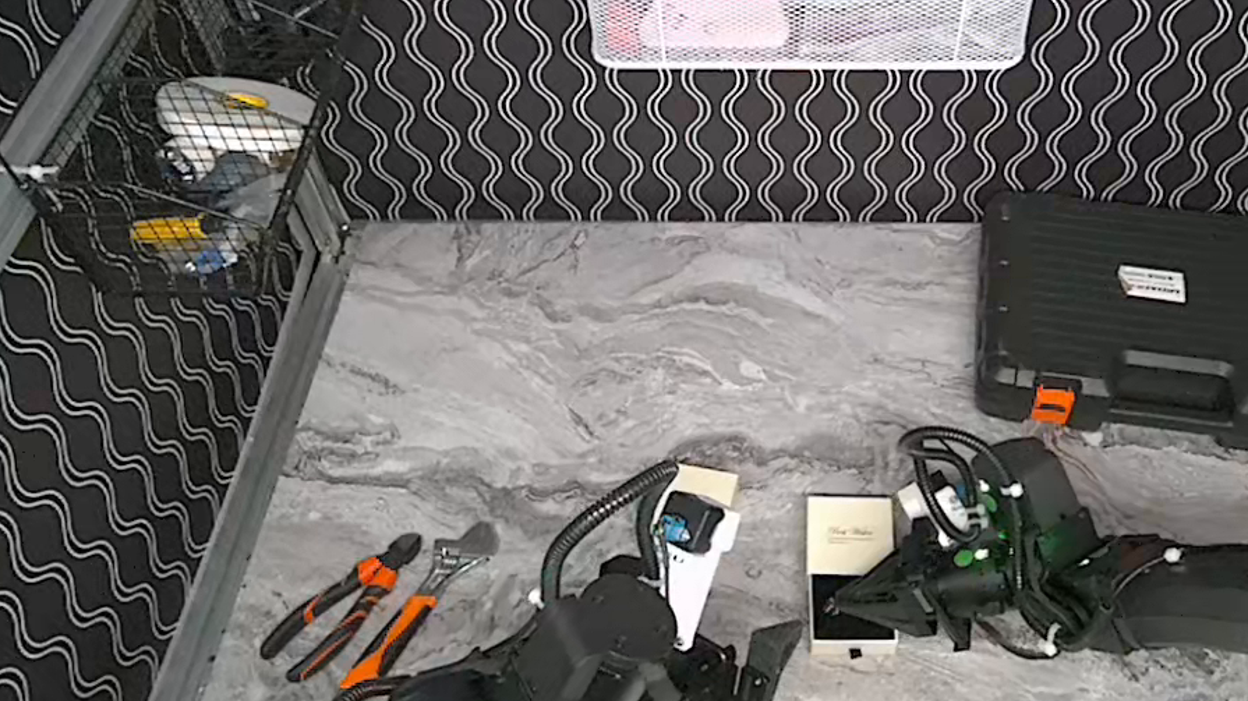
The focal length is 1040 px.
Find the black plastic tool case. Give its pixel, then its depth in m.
(1091, 315), 1.065 m
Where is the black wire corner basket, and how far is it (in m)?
(174, 151), 0.846 m
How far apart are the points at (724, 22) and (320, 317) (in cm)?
59.0
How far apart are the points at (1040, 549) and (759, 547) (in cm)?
30.8
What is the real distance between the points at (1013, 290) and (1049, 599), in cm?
43.8
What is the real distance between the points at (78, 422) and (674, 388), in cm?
51.6
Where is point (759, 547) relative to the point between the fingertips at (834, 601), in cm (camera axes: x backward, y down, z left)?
-9.4, -2.7, 6.5
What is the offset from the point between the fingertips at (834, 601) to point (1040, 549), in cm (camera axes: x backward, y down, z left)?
13.2, -7.0, -14.1
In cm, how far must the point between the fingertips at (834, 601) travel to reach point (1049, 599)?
21.0
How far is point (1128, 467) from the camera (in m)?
1.036
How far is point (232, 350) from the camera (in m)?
1.081
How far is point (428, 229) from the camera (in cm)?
124.7
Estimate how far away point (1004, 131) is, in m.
1.166
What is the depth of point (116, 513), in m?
0.873
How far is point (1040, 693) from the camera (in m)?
0.887
